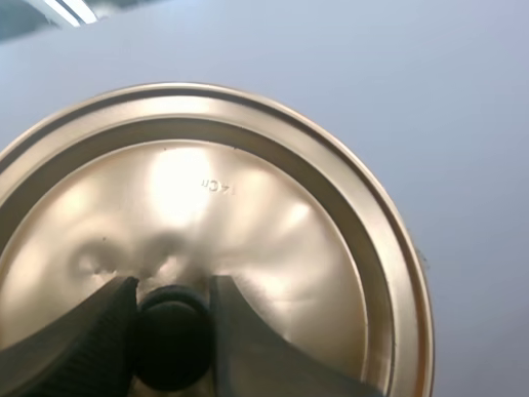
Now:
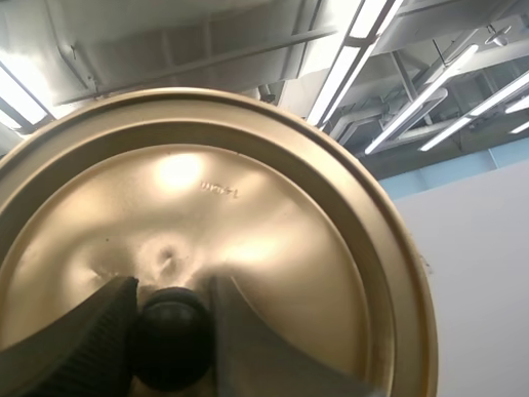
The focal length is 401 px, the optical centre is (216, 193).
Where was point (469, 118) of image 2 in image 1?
out of view
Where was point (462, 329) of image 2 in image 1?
[493, 122]
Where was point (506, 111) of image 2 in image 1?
out of view
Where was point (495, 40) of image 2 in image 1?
out of view
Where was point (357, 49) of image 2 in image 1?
out of view
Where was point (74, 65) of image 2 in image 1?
out of view
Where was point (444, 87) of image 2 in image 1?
out of view
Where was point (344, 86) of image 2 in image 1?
out of view
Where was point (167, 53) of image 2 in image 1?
out of view
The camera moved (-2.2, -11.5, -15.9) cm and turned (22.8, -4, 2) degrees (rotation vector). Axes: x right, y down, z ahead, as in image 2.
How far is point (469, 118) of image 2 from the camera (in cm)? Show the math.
Match in image 1: out of view, so can't triangulate
Depth ~ 458.6 cm
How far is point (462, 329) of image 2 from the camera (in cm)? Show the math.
Match in image 1: (493, 122)
Lens distortion: small
Corrected for the turn = (493, 122) rotated by (-22.8, 4, -2) degrees = (538, 273)
Shift in x = 538 - 462 = 76 px
Pixels from centre = 538 - 216 = 322 px
Depth = (focal length * move right - pixels from centre * move ahead) / shift = (401 * (-2.2) - 322 * (-15.9)) / 76 = (-882.2 - (-5119.8)) / 76 = 4237.6 / 76 = 55.8 cm
